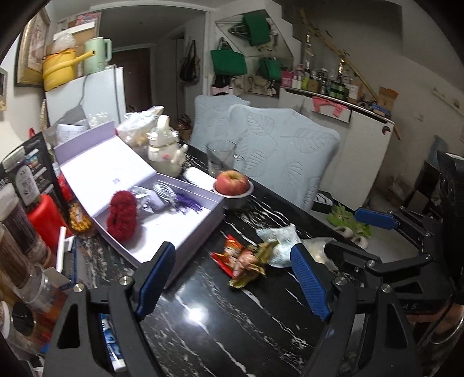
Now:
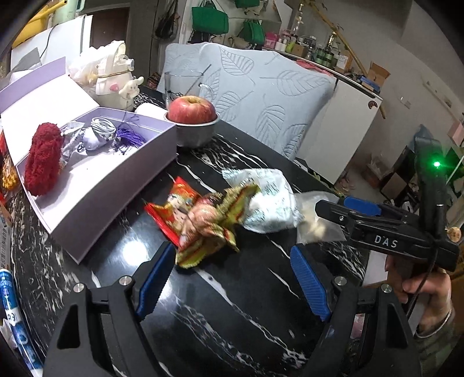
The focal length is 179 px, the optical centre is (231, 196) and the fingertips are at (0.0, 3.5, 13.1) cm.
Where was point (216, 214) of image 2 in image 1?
[254, 259]
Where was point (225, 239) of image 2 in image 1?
[259, 272]
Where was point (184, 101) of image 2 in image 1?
[227, 178]
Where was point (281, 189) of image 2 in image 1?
[293, 240]
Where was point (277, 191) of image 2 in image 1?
[290, 242]
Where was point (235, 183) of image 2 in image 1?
[265, 238]
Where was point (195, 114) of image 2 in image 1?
[236, 189]
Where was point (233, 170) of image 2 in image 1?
[263, 229]
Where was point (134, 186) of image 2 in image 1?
[199, 240]
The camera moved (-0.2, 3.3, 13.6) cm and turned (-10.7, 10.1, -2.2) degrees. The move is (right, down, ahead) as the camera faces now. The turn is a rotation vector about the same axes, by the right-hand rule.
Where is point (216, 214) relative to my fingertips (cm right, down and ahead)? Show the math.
In image 1: (254, 259)
Lens distortion: small
With the camera's turn undone = (254, 259) rotated by (10.7, -10.1, 2.2) degrees = (220, 223)
Shift in y = 223 − 214 = 9 px, too small to triangulate
Depth by eye ≈ 14.6 cm
Right of the camera = (x − centre x) × depth ÷ focal length = (216 − 231) × 14.6 ÷ 179 = -1.2 cm
Down from the camera = (y − centre y) × depth ÷ focal length = (214 − 196) × 14.6 ÷ 179 = 1.5 cm
From the fingertips = (right, down, depth) − fingertips = (-1.2, 1.5, 14.6) − (0.0, 3.5, 13.1) = (-1.2, -2.0, 1.5) cm
Would the fingertips close on that exact spot? no
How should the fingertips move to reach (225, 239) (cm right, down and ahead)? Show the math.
In image 1: (259, 272)
Lens distortion: small
With the camera's turn undone = (259, 272) rotated by (10.7, -10.1, 2.2) degrees = (224, 235)
Shift in y = 235 − 239 = -4 px, too small to triangulate
Depth by eye ≈ 13.5 cm
Right of the camera ≈ -0.5 cm
Down from the camera ≈ 3.4 cm
From the fingertips = (right, down, depth) − fingertips = (-0.5, 3.4, 13.5) − (0.0, 3.5, 13.1) = (-0.5, -0.1, 0.4) cm
Would the fingertips close on that exact spot? yes
